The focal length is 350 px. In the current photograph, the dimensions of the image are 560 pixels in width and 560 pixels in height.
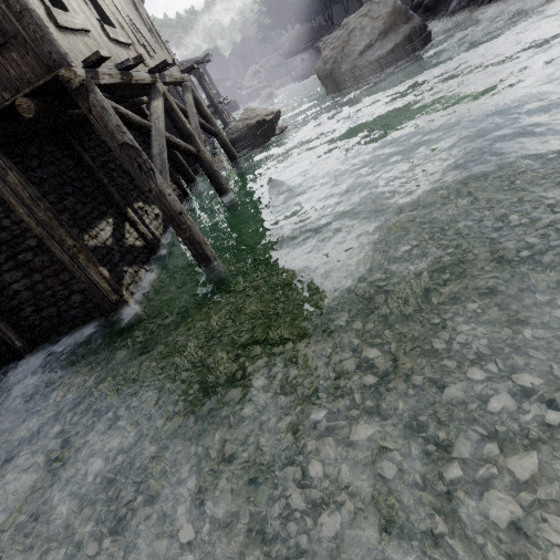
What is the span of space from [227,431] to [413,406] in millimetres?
2281

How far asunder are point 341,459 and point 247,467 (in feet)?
3.57

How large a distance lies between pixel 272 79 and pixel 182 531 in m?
70.2

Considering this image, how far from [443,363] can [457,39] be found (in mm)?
19561

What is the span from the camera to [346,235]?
733cm

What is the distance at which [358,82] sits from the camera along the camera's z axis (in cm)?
2081

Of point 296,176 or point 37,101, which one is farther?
point 296,176

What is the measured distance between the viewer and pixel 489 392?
11.0ft

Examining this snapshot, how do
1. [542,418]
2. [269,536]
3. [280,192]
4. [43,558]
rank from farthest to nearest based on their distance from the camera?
[280,192], [43,558], [269,536], [542,418]

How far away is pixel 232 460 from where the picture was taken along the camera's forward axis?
4.09 m

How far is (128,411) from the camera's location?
5.66m

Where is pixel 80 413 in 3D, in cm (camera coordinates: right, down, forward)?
(-339, 226, 616)

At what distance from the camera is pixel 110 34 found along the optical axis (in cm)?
835

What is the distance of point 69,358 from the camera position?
26.2 feet

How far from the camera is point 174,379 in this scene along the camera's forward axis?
5.85m

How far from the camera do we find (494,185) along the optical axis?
628cm

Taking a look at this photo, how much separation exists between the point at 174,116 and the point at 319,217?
5639mm

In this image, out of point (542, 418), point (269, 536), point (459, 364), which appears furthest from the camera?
point (459, 364)

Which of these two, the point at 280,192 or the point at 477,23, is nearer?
the point at 280,192

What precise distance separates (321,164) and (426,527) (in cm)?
1129

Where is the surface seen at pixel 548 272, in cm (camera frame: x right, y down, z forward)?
(326, -9, 420)

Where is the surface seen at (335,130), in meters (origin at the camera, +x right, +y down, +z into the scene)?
(2.47, -6.58, 15.37)

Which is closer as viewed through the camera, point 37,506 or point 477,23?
point 37,506
